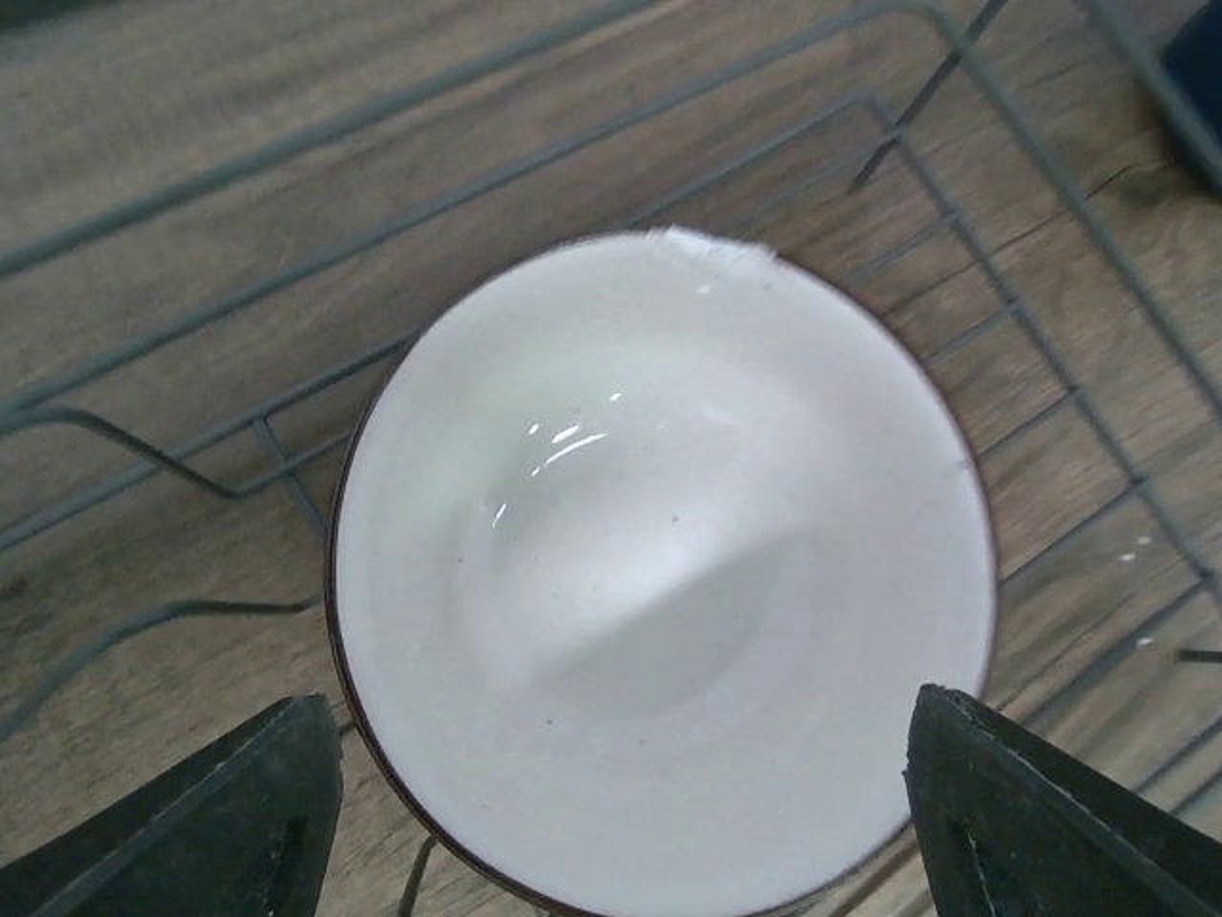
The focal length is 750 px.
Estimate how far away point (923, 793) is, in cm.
9.1
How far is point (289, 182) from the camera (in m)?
0.209
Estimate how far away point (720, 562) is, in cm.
16.8
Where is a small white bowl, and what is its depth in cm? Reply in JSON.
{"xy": [663, 535], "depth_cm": 17.0}
